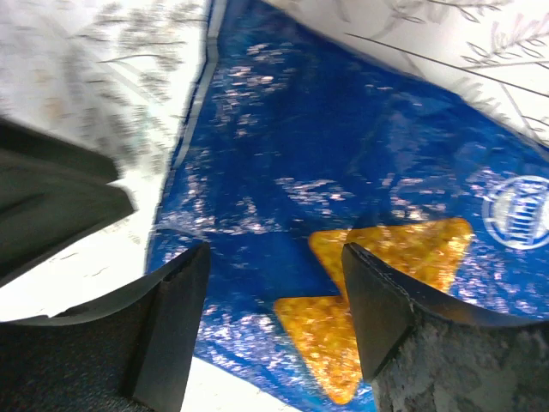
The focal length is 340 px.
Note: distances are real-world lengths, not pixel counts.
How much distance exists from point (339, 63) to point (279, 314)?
0.12 metres

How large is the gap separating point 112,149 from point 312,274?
0.13m

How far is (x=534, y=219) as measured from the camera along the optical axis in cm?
13.9

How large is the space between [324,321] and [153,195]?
117 mm

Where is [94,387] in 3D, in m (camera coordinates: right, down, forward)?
(-0.034, 0.033, 0.062)

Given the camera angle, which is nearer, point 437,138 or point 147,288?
point 147,288

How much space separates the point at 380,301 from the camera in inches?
3.81

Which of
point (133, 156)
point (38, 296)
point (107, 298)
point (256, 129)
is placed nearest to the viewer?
point (107, 298)

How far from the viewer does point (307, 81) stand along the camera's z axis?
0.490ft

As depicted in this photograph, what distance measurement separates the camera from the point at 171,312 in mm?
98

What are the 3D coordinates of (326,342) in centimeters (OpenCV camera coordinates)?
(2.3, 6.1, 15.5)

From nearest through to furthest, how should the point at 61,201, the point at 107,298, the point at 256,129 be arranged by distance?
the point at 107,298 < the point at 61,201 < the point at 256,129

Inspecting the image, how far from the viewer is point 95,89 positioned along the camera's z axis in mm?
183

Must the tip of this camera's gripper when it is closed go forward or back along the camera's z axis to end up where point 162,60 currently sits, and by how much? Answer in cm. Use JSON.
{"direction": "forward", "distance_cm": 2.1}

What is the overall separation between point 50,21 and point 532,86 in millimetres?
237

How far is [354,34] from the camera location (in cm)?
14.8

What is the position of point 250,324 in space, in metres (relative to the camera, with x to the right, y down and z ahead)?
(-0.013, 0.056, 0.163)

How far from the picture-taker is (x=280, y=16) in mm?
151

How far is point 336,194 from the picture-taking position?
0.15 m

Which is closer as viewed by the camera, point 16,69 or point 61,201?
point 61,201

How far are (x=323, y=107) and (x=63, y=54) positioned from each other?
0.480 ft

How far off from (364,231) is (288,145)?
0.169 feet

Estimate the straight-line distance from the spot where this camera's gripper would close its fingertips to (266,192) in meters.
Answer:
0.03

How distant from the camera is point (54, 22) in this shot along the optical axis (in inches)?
7.00

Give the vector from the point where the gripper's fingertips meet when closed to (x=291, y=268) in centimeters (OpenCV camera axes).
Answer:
(0.7, 0.9, 0.8)

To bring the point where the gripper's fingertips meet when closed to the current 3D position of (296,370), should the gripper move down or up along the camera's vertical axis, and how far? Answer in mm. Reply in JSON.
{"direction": "down", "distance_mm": 59}
